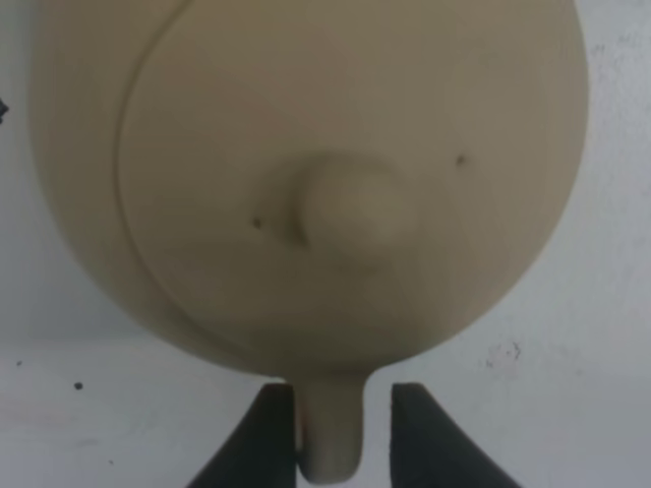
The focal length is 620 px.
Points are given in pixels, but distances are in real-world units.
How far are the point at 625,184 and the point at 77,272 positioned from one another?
15.3 cm

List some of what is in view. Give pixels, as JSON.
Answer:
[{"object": "loop handle", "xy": [331, 438]}]

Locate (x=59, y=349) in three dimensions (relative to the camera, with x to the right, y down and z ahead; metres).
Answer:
(-0.078, 0.031, 0.184)

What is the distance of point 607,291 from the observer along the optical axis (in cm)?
19.2

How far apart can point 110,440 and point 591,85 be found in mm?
177

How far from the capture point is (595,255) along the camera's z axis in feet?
0.606

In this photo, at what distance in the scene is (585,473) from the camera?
232 mm

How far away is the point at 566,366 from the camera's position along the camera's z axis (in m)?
0.206

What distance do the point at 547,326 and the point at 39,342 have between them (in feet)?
0.507

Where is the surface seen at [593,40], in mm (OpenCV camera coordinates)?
(66, -49, 152)

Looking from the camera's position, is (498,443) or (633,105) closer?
(633,105)

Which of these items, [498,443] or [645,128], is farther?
[498,443]

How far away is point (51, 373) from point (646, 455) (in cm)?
21.0

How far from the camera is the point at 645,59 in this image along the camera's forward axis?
0.155 metres

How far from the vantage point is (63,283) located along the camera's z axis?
6.82 inches

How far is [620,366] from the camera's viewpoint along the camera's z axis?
208 mm

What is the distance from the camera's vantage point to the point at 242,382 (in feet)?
0.639
